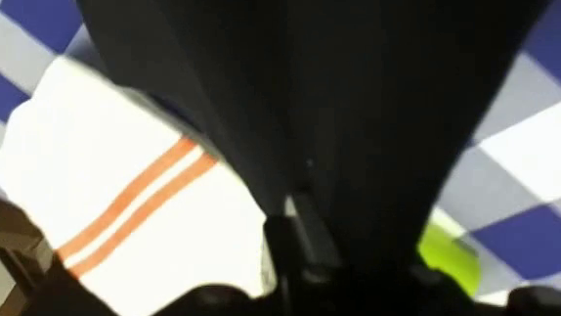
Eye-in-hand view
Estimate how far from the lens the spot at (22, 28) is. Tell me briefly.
Somewhere near 36.4 centimeters.

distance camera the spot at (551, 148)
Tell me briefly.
About 30.7 centimeters from the camera.

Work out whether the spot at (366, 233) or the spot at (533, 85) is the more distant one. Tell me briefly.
The spot at (533, 85).

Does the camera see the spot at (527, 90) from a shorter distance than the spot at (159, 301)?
yes

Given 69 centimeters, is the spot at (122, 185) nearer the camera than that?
yes

